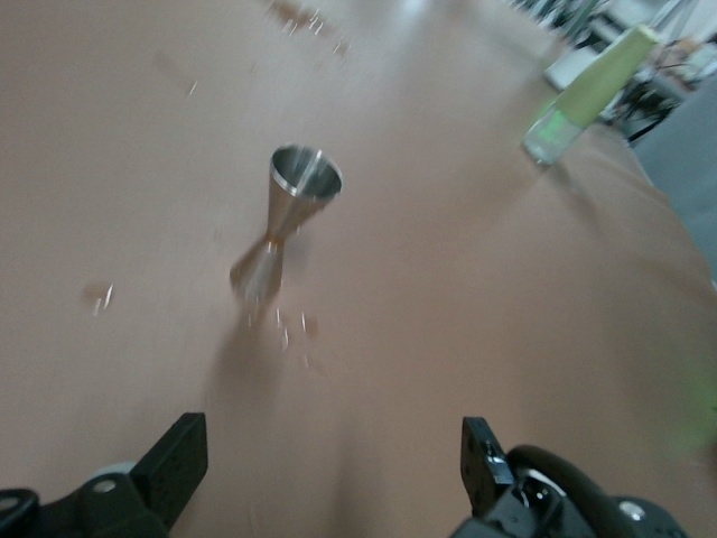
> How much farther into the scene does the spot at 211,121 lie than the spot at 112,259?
About 0.134 m further away.
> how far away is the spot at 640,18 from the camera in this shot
Looks like 1.008 m.
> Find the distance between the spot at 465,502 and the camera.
0.317 m, roughly.
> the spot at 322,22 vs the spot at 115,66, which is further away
My answer is the spot at 322,22.
